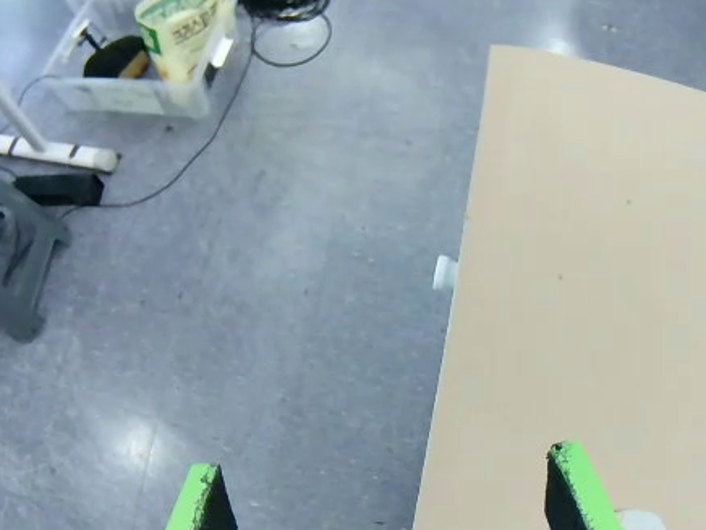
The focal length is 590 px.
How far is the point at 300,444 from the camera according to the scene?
1.270m

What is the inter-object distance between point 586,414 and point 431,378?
3.038ft

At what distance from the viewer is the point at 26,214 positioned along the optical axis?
1.396 m

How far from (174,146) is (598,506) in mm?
1669

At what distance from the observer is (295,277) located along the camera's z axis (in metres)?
1.422

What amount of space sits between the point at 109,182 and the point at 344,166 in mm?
689

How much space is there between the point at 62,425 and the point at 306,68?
1196 millimetres

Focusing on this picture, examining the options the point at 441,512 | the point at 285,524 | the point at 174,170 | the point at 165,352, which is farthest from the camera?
the point at 174,170

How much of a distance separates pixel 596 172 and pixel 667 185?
0.214ft

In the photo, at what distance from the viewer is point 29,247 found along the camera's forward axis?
144.7 centimetres

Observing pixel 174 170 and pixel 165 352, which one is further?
pixel 174 170

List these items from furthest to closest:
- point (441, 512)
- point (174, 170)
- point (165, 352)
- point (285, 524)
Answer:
1. point (174, 170)
2. point (165, 352)
3. point (285, 524)
4. point (441, 512)

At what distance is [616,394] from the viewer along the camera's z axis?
0.386m

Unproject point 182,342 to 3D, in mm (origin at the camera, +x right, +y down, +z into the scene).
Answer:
(-420, 185, 1390)

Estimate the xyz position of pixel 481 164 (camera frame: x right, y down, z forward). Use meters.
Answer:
(0.103, -0.082, 0.463)

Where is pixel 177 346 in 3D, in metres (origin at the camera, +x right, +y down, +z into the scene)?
(-0.432, 0.193, 1.390)

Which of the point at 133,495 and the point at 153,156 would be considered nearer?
the point at 133,495

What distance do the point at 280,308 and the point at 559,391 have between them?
1056mm

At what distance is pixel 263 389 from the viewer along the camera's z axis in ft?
4.347

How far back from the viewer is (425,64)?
1639mm

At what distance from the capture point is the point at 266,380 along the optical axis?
1.335 m

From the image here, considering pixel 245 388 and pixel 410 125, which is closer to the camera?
pixel 245 388

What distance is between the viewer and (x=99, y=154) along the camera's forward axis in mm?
1622
